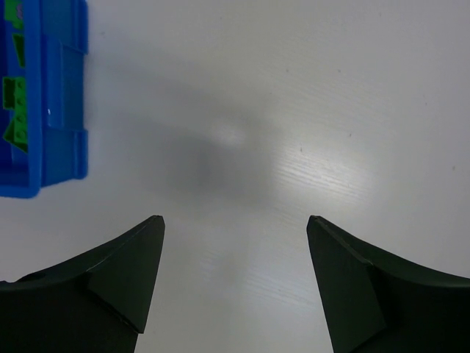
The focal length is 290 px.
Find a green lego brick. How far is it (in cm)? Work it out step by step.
Pixel: (18, 38)
Edge pixels: (18, 33), (19, 66)
Apparent size = sqrt((19 - 18)^2 + (66 - 33)^2) = 33 px
True size ≈ 3.0 cm
Depth = focal length * true size / apparent size = 290 * 3.0 / 33 = 26.4 cm
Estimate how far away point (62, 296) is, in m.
0.064
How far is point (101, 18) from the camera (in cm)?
29.7
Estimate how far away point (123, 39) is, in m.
0.299
